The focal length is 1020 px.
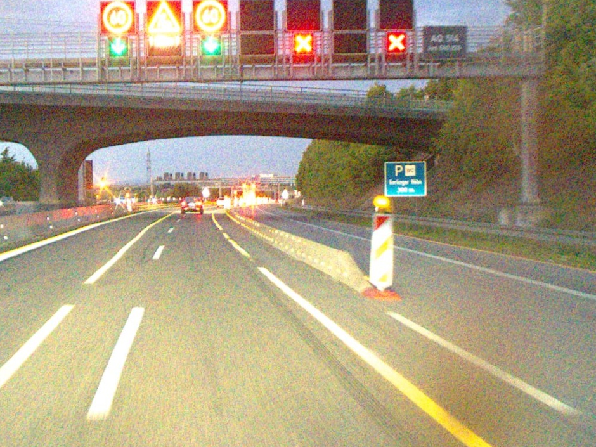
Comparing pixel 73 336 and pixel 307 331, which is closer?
pixel 73 336

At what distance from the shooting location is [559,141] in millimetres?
48995

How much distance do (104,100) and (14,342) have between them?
55.7 m

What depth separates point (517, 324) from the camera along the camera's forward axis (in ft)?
43.4

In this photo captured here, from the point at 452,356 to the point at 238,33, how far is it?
30198 mm

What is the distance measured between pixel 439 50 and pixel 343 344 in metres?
30.7

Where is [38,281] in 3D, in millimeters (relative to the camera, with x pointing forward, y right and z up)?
(18338, -4715, -1008)

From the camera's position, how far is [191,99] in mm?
68402

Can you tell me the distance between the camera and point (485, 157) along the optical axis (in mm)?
58110

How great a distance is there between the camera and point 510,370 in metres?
9.61

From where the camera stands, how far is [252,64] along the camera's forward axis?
40.0 metres

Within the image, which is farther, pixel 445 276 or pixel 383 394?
pixel 445 276

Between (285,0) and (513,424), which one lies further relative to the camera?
(285,0)

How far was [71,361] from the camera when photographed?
9.56m

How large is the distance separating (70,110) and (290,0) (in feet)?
95.3

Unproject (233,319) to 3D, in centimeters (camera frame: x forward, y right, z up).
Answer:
(1311, -83, -116)

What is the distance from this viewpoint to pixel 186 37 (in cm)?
4039

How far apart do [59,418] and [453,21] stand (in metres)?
34.8

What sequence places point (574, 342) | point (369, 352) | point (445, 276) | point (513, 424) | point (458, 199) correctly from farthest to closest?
point (458, 199) → point (445, 276) → point (574, 342) → point (369, 352) → point (513, 424)

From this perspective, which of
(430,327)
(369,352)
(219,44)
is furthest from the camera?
(219,44)

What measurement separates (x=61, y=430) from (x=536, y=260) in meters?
21.2

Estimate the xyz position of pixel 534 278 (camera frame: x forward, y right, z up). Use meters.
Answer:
(20.82, 4.63, -1.04)

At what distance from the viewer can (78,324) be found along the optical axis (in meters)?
12.2
